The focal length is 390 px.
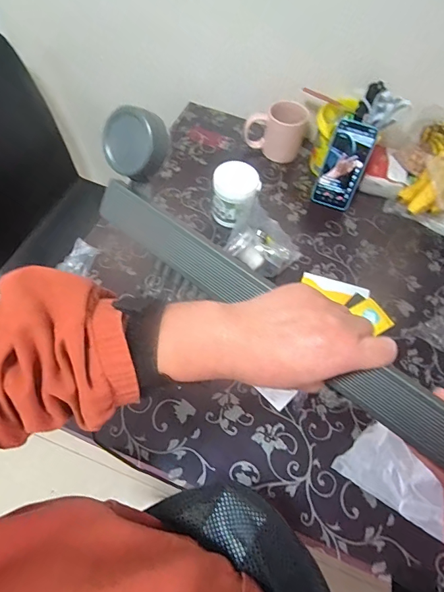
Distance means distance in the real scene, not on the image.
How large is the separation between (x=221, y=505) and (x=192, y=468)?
20.2cm

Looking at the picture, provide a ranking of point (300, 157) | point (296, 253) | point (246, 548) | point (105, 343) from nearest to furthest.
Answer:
point (105, 343), point (246, 548), point (296, 253), point (300, 157)

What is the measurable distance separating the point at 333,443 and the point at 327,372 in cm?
38.4

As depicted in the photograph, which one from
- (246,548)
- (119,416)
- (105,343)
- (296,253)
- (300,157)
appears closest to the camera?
(105,343)

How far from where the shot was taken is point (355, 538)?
0.536 metres

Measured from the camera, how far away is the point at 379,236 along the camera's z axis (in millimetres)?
810

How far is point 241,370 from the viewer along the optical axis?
263mm

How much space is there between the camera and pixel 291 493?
55.8 centimetres

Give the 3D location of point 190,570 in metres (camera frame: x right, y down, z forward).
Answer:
(-0.022, 0.197, 0.282)

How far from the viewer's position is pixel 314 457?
1.918 ft

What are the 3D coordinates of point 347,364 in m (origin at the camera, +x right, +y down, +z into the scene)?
(0.087, 0.048, 0.272)

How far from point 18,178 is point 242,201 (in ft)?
2.371

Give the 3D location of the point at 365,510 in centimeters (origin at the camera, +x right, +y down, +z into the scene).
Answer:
(20.2, 30.2, 55.2)

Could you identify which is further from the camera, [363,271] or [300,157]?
[300,157]

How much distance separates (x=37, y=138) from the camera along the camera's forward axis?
108.9 cm

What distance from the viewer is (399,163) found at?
33.66 inches

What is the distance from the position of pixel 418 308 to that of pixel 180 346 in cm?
60.8

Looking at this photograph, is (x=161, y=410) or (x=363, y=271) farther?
(x=363, y=271)

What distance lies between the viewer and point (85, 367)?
9.20 inches

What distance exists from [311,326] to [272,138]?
706 mm

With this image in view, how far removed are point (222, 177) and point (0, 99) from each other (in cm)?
63.2

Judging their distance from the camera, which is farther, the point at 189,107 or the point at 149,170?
the point at 189,107

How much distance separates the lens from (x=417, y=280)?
2.469ft
